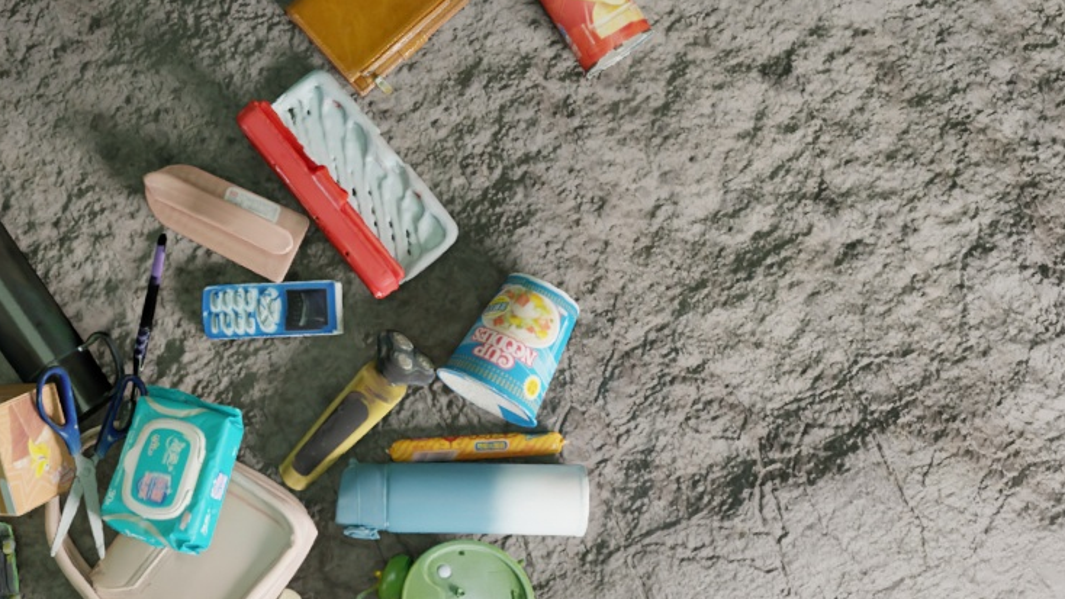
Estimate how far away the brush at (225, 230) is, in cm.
116.5
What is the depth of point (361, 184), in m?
1.104
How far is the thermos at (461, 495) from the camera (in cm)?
117.2
